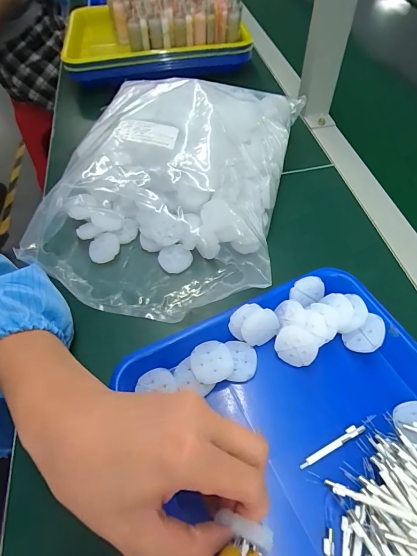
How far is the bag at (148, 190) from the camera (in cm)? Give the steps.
Edges: (21, 239), (271, 285)
Physical span ~ 29.4 cm
Span in pixels = sqrt((271 - 21)**2 + (285 - 239)**2) = 254 px
Focal length ~ 330 px
Distance from the camera = focal length * physical span / span in pixels = 330 * 29.4 / 254 = 38.2 cm
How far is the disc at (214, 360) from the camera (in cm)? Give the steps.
Edges: (189, 363), (233, 363)
Physical span ~ 3.8 cm
Span in pixels = 233 - 189 = 44 px
Distance from the camera = focal length * physical span / span in pixels = 330 * 3.8 / 44 = 28.5 cm
